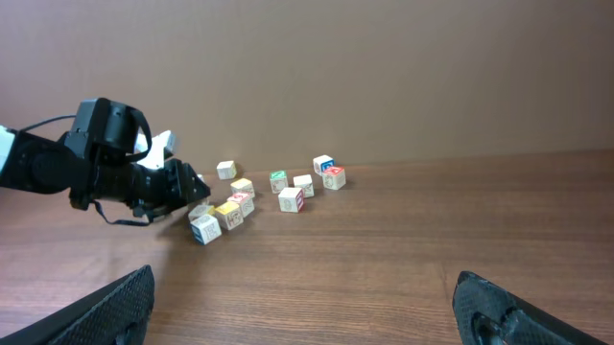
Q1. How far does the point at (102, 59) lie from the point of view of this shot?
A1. Around 631 millimeters.

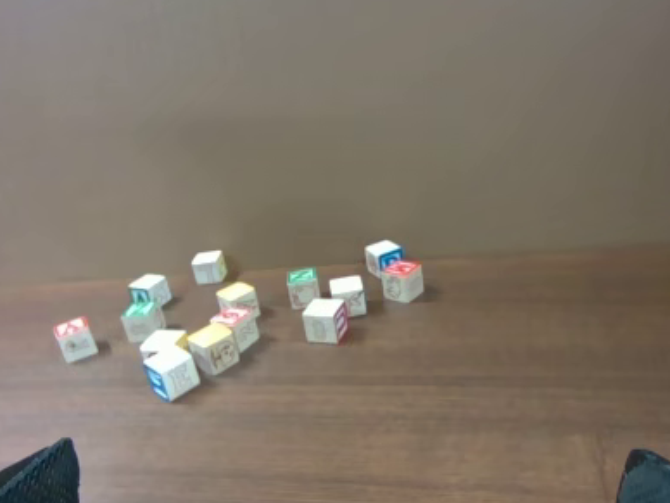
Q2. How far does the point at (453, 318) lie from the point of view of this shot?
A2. Around 505 millimeters.

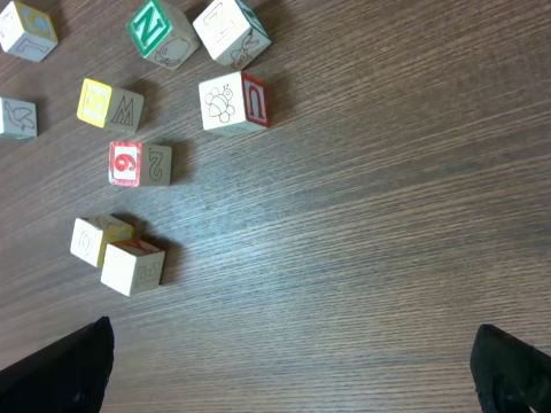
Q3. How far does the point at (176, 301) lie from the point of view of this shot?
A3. Around 286 millimeters.

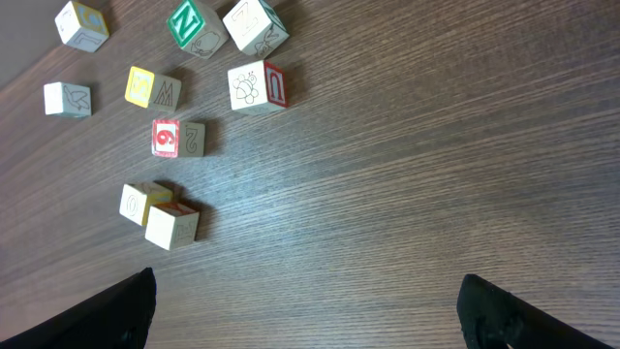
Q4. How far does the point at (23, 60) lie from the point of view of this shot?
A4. Around 367 millimeters.

